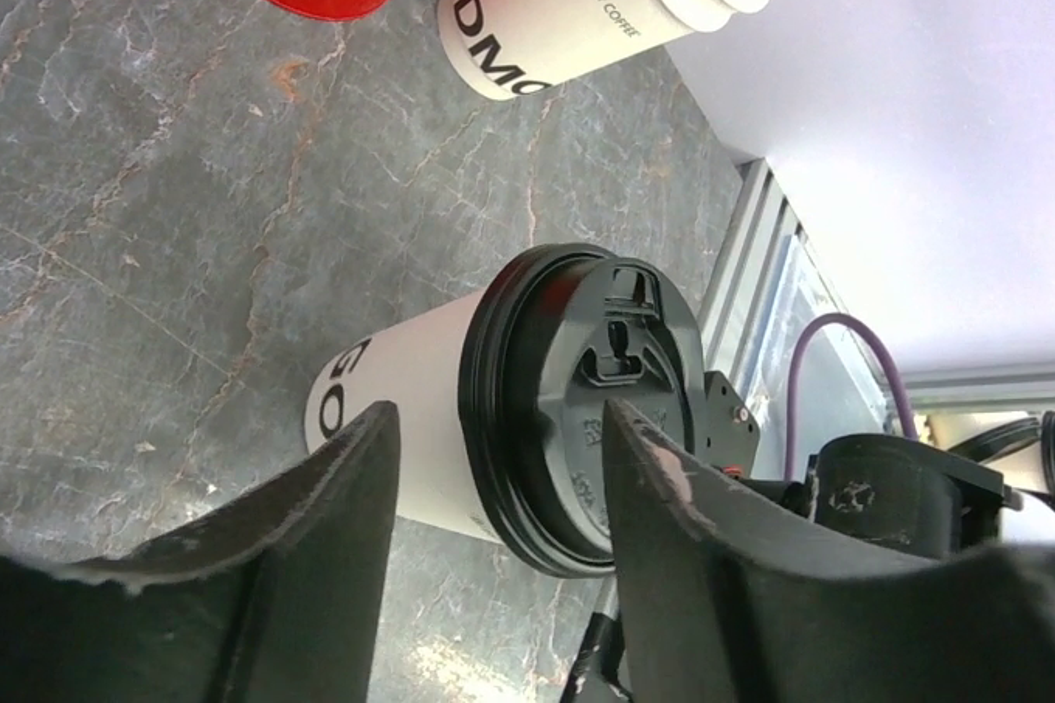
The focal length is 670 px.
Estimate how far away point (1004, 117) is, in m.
0.44
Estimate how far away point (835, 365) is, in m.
0.59
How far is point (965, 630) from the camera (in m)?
0.04
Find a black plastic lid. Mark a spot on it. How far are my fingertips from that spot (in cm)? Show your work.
Where the fingertips would meet: at (498, 416), depth ≈ 14.9 cm
Black plastic lid: at (581, 339), depth ≈ 15.4 cm
Forward = object depth - fingertip depth = 15.4 - 14.9 = 0.5 cm
Right of the fingertips ≈ 1.9 cm
Down from the fingertips ≈ -1.7 cm
Distance = √(forward² + right² + down²) = √(0.5² + 1.9² + (-1.7)²) = 2.6 cm
